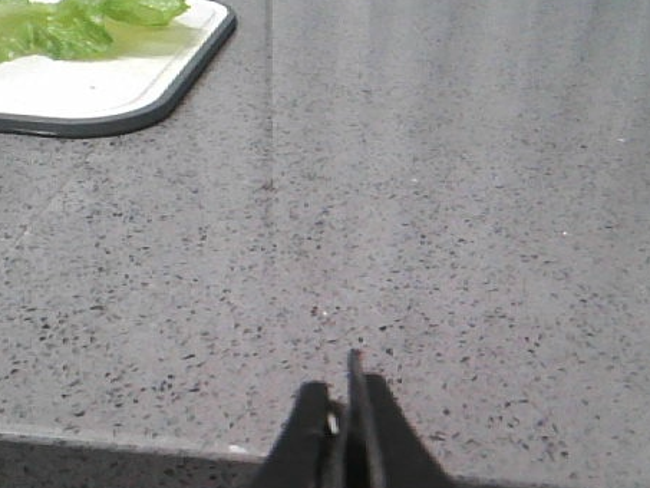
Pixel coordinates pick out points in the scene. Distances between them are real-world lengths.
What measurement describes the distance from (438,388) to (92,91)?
0.841ft

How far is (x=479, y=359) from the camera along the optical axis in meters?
0.222

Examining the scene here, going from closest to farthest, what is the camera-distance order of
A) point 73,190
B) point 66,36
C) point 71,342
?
point 71,342 < point 73,190 < point 66,36

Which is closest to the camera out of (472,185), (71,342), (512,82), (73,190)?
(71,342)

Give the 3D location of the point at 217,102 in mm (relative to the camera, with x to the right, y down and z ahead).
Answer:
(-59, -77, 387)

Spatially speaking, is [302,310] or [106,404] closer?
[106,404]

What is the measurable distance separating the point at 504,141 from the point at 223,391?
8.84 inches

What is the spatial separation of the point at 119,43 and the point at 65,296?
253 mm

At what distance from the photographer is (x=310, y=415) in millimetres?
99

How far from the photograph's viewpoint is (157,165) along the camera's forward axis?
12.61 inches

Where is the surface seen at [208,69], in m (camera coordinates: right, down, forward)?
(-0.071, -0.106, 0.431)

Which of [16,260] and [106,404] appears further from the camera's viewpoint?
[16,260]

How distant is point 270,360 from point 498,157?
18.6 centimetres

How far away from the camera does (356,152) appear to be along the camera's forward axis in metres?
0.344

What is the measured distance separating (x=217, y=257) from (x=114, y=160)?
3.67 inches

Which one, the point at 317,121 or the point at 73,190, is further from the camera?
the point at 317,121

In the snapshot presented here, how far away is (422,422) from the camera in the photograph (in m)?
0.198

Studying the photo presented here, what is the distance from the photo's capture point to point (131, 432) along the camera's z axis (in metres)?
0.190

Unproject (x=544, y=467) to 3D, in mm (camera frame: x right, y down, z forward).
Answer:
(58, 59, 188)

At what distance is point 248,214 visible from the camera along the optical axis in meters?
0.288

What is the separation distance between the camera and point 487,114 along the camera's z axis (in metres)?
0.396

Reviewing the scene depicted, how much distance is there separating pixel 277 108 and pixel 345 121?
0.128ft

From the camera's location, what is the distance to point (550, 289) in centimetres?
25.7
